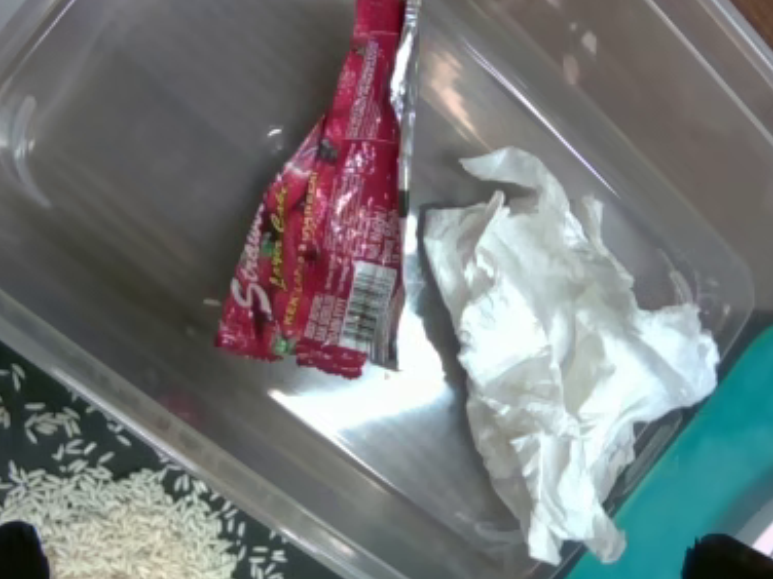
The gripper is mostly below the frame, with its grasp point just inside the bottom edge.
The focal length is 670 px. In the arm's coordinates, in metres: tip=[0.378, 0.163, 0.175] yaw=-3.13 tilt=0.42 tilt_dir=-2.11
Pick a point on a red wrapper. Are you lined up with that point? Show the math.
Red wrapper: at (313, 302)
Where the gripper would land: (268, 362)
Error right in the picture ≈ 0.015 m
Error up in the picture ≈ 0.025 m
Picture right, in the arm's axes = (cos(yaw), sin(yaw)) = (cos(-3.13), sin(-3.13)) = (-1.000, -0.012)
Picture up, in the arm's axes = (-sin(yaw), cos(yaw)) = (0.012, -1.000)
Move = error right × picture right + error up × picture up = 0.015 × (-1.000, -0.012) + 0.025 × (0.012, -1.000) = (-0.015, -0.025) m
New position = tip + move = (0.378, 0.163) + (-0.015, -0.025) = (0.363, 0.138) m
Length of the move = √((-0.015)² + (-0.025)²) = 0.029 m
Lined up (within 0.02 m)? 0.029 ≥ 0.02, so no
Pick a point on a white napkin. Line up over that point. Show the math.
White napkin: at (582, 364)
Where the gripper would land: (268, 362)
Error right in the picture ≈ 0.115 m
Error up in the picture ≈ 0.003 m
Picture right, in the arm's axes = (cos(yaw), sin(yaw)) = (cos(-3.13), sin(-3.13)) = (-1.000, -0.012)
Picture up, in the arm's axes = (-sin(yaw), cos(yaw)) = (0.012, -1.000)
Move = error right × picture right + error up × picture up = 0.115 × (-1.000, -0.012) + 0.003 × (0.012, -1.000) = (-0.115, -0.004) m
New position = tip + move = (0.378, 0.163) + (-0.115, -0.004) = (0.263, 0.159) m
Length of the move = √((-0.115)² + (-0.004)²) = 0.115 m
Lined up before moving (within 0.02 m)? 0.115 ≥ 0.02, so no
